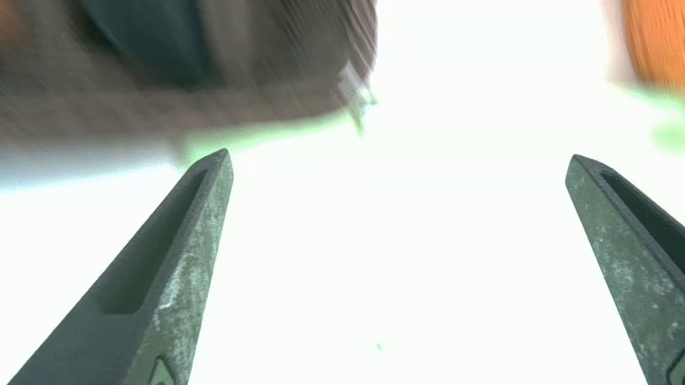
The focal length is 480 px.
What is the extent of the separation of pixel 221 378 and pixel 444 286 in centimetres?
15.0

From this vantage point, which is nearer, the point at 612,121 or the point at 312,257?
the point at 312,257

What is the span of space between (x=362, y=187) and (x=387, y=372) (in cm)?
11.9

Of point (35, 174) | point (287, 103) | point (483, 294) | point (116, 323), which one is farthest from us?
point (483, 294)

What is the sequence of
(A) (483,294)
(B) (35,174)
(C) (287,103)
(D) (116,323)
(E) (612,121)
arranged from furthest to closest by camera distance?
(E) (612,121), (A) (483,294), (B) (35,174), (C) (287,103), (D) (116,323)

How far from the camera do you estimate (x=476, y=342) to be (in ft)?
1.04

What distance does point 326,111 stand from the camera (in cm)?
21.0

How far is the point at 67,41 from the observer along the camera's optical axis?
269mm

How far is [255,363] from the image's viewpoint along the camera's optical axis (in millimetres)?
288

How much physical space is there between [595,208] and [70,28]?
28.2cm

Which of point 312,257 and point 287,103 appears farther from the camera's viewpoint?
point 312,257

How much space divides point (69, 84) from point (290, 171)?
0.431ft

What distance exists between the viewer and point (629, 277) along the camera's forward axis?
93 millimetres

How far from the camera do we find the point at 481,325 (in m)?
0.32

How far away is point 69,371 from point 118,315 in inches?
0.42

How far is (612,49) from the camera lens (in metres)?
0.36

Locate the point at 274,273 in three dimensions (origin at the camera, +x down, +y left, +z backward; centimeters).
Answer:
(4.9, 4.0, -29.3)

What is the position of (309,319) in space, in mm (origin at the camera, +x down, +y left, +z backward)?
(78, 20, -296)

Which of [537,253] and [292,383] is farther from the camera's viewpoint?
[537,253]

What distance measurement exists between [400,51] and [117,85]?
0.18 m

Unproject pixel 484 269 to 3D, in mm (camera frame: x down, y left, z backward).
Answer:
(52, -97, -322)

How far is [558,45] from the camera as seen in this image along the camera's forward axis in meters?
0.35

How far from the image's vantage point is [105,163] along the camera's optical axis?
0.914 feet
